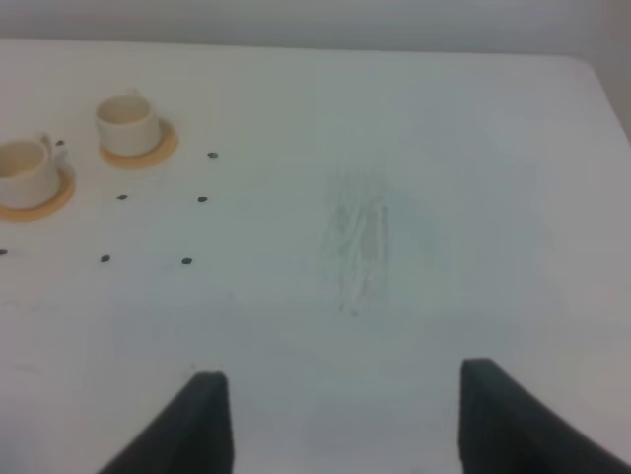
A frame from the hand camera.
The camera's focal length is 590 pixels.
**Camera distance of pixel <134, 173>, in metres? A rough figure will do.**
It's about 0.54 metres away.

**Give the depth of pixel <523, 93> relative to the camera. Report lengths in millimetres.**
624 millimetres from the camera.

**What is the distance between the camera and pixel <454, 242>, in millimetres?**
It's 479 millimetres away.

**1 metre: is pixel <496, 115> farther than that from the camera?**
No.

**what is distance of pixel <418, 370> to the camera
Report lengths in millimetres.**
Depth: 399 millimetres.

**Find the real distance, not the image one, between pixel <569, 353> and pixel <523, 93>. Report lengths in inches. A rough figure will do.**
About 13 inches apart.

